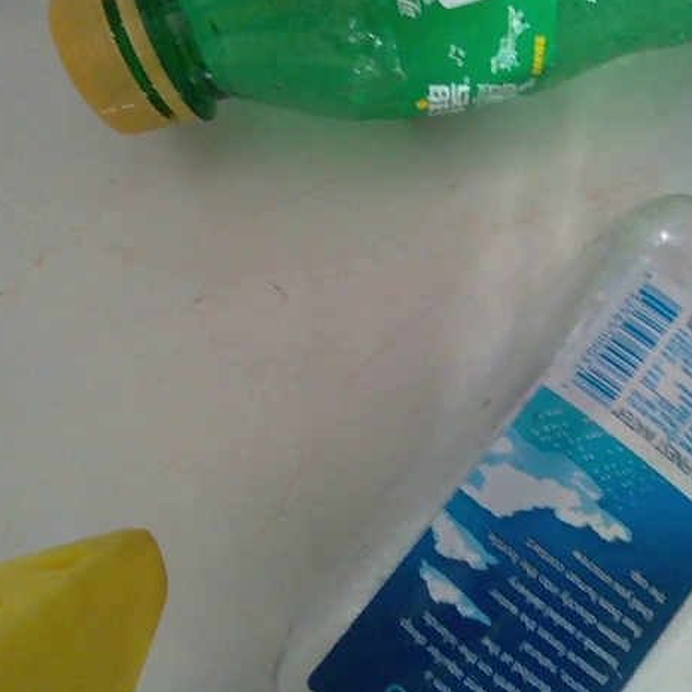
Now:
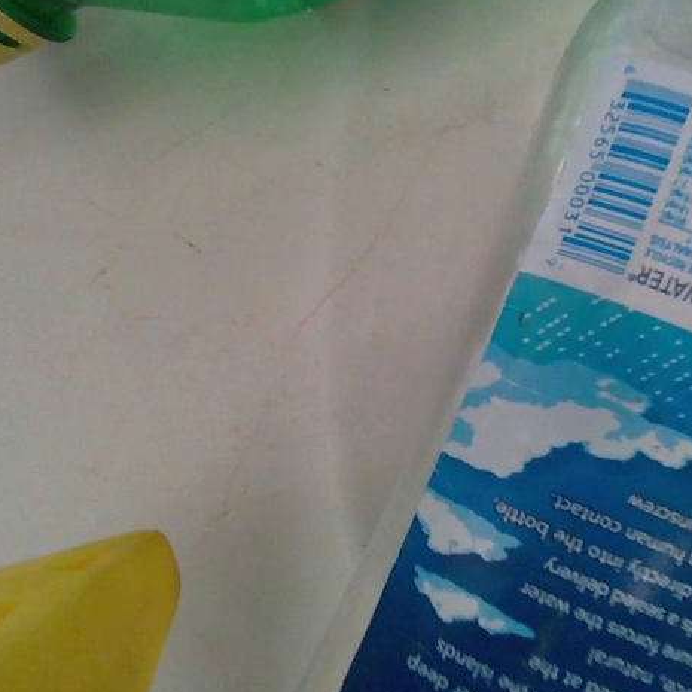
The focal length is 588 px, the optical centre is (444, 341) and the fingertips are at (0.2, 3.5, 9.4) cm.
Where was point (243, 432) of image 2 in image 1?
[304, 447]
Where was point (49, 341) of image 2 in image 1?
[143, 351]
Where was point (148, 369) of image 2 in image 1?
[228, 386]
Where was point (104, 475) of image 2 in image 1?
[179, 470]
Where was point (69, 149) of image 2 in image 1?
[181, 195]
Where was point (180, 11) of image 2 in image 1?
[299, 108]
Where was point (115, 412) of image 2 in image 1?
[195, 418]
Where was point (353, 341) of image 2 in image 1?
[401, 386]
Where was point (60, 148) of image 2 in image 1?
[173, 192]
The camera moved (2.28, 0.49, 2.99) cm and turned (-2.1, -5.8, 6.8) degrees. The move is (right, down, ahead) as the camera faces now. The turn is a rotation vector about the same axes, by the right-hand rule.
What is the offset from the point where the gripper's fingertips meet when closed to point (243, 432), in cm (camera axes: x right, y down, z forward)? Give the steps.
Same point in image 1: (304, 447)
Lens distortion: small
Corrected for the turn = (304, 447) rotated by (2.1, 5.8, -6.8) degrees = (378, 435)
Disparity in x = 378 - 243 = 135 px
Pixels from centre = 378 - 444 = -66 px
Depth = (focal length * move right - pixels from centre * move ahead) / disparity = (588 * 2.28 - (-66) * 2.99) / 135 = (1340.64 - (-197.34)) / 135 = 1537.98 / 135 = 11.4 cm
Right of the camera = (x - centre x) * depth / focal length = (243 - 444) * 11.4 / 588 = -3.9 cm
Down from the camera = (y - centre y) * depth / focal length = (432 - 341) * 11.4 / 588 = 1.8 cm
Offset = (right, down, depth) - fingertips = (-3.9, 1.8, 11.4) - (0.2, 3.5, 9.4) = (-4.1, -1.7, 2.0) cm
Would the fingertips close on that exact spot? no
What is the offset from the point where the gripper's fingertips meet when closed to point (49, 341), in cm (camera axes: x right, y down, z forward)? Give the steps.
Same point in image 1: (143, 351)
Lens distortion: small
Corrected for the turn = (143, 351) rotated by (2.1, 5.8, -6.8) degrees = (217, 360)
Disparity in x = 217 - 49 = 168 px
Pixels from centre = 217 - 444 = -227 px
Depth = (focal length * move right - pixels from centre * move ahead) / disparity = (588 * 2.28 - (-227) * 2.99) / 168 = (1340.64 - (-678.73)) / 168 = 2019.37 / 168 = 12.0 cm
Right of the camera = (x - centre x) * depth / focal length = (49 - 444) * 12.0 / 588 = -8.1 cm
Down from the camera = (y - centre y) * depth / focal length = (341 - 341) * 12.0 / 588 = 0.0 cm
Offset = (right, down, depth) - fingertips = (-8.1, 0.0, 12.0) - (0.2, 3.5, 9.4) = (-8.3, -3.5, 2.6) cm
Would the fingertips close on that exact spot? no
